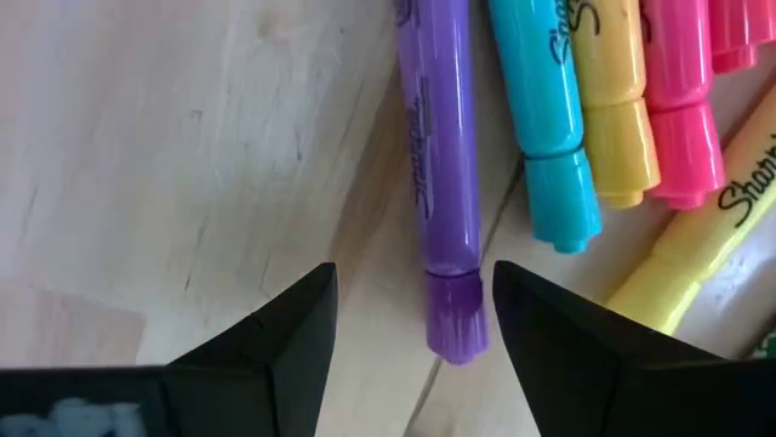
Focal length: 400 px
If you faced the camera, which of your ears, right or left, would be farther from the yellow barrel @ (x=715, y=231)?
right
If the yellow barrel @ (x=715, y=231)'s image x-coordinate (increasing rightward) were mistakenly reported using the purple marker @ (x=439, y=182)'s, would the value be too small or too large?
too small
